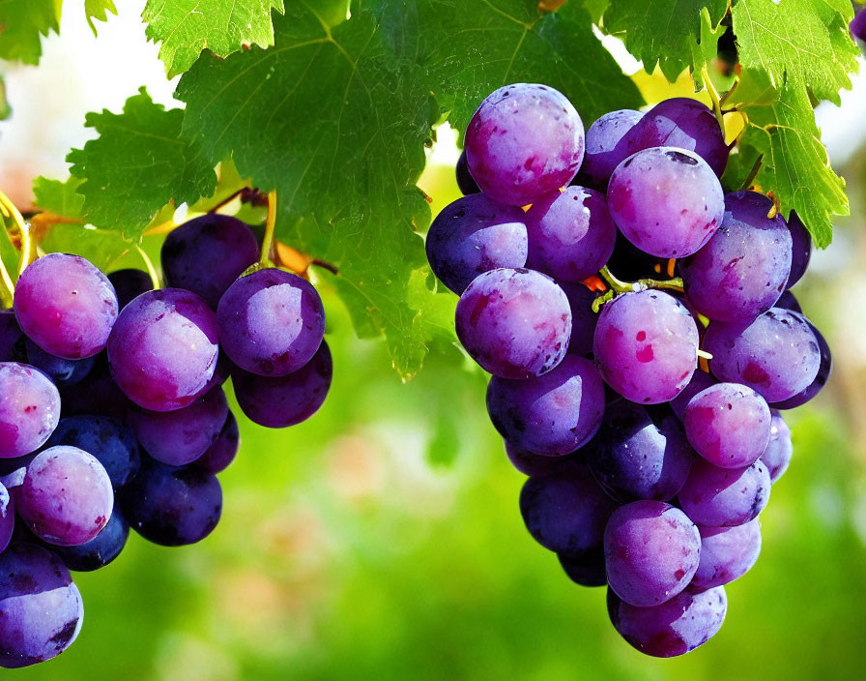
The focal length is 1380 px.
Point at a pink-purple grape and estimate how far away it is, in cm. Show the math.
Pixel: (514, 322)
Endpoints: (460, 298), (567, 347)
Apparent span = √((567 − 460)² + (347 − 298)²) = 118 px
Actual span ≈ 2.2 cm
Distance = focal length × actual span / apparent span = 1380 × 2.2 / 118 = 25.7 cm
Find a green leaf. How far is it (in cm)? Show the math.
Pixel: (138, 165)
Endpoints: (84, 200), (185, 140)
Apparent span = √((185 − 84)² + (200 − 140)²) = 117 px
Actual span ≈ 2.7 cm
Distance = focal length × actual span / apparent span = 1380 × 2.7 / 117 = 31.8 cm
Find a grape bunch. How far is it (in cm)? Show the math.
Pixel: (631, 346)
Endpoints: (562, 95), (705, 640)
Apparent span = √((705 − 562)² + (640 − 95)²) = 563 px
Actual span ≈ 11.1 cm
Distance = focal length × actual span / apparent span = 1380 × 11.1 / 563 = 27.2 cm
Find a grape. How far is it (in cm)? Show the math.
Pixel: (740, 261)
Endpoints: (713, 318), (768, 199)
Apparent span = √((768 − 713)² + (318 − 199)²) = 131 px
Actual span ≈ 2.6 cm
Distance = focal length × actual span / apparent span = 1380 × 2.6 / 131 = 27.4 cm
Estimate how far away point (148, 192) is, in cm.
31.2
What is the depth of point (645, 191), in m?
0.258
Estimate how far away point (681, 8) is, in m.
0.279
